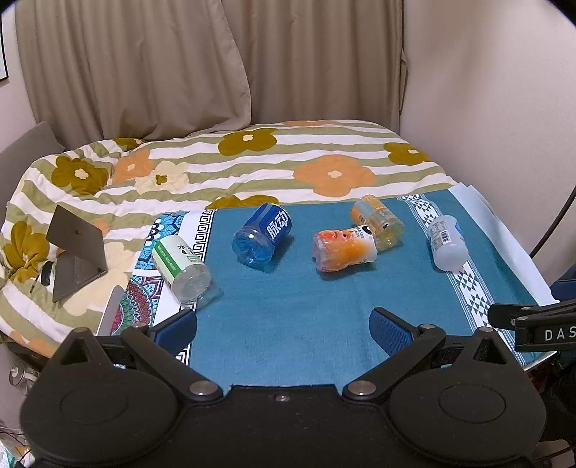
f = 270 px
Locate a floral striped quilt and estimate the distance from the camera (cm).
<252, 162>, 100.0 cm
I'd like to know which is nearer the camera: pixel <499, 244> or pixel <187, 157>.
Pixel <499, 244>.
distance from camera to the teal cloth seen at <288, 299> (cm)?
36.5 cm.
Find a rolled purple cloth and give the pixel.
I don't see the rolled purple cloth anywhere in the frame.
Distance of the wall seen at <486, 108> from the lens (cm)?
69.6 cm.
